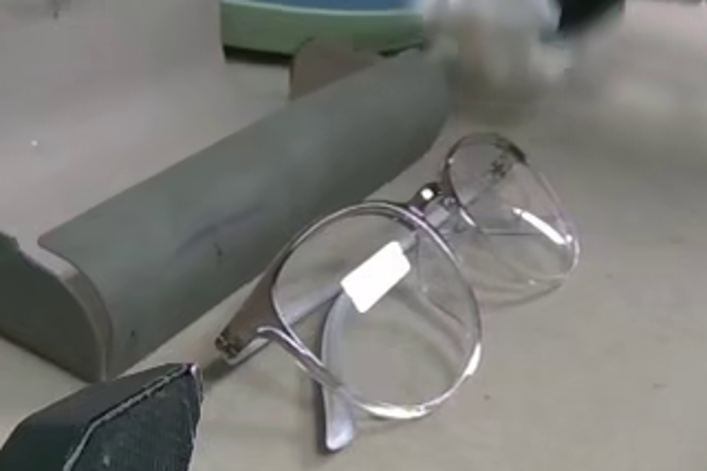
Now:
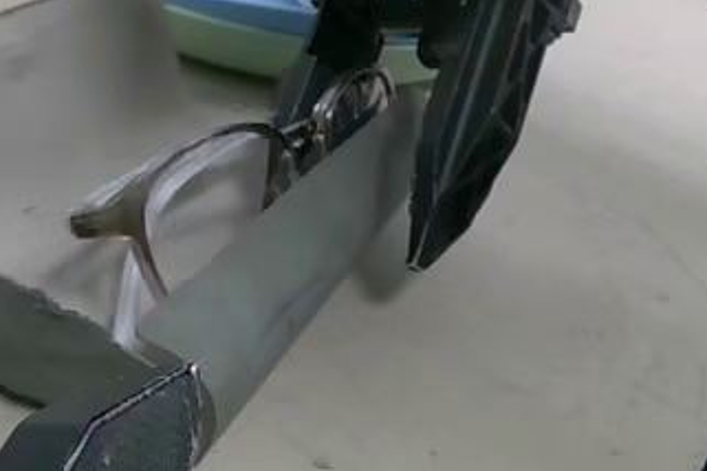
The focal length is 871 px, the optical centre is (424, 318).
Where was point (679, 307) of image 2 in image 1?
[692, 247]
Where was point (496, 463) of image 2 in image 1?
[546, 403]
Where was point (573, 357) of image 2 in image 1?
[601, 300]
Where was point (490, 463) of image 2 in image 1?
[540, 403]
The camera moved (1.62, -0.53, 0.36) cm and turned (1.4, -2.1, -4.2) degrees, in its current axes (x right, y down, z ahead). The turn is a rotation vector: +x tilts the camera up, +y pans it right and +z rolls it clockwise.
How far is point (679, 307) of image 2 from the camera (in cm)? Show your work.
In image 1: (692, 247)
Lens distortion: small
Without the rotation = (692, 247) rotated by (-1.4, 2.1, 4.2) degrees = (731, 289)
Disparity in x = 731 - 679 = 52 px
Pixels from centre = 731 - 424 = 307 px
Depth = (focal length * move right - pixels from centre * move ahead) / disparity = (871 * 1.62 - 307 * 0.36) / 52 = (1411.02 - 110.52) / 52 = 1300.5 / 52 = 25.0 cm
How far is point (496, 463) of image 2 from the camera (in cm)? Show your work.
In image 1: (546, 403)
Lens distortion: small
Without the rotation = (546, 403) rotated by (-1.4, 2.1, 4.2) degrees = (572, 435)
Disparity in x = 572 - 496 = 76 px
Pixels from centre = 572 - 424 = 148 px
Depth = (focal length * move right - pixels from centre * move ahead) / disparity = (871 * 1.62 - 148 * 0.36) / 76 = (1411.02 - 53.28) / 76 = 1357.74 / 76 = 17.9 cm
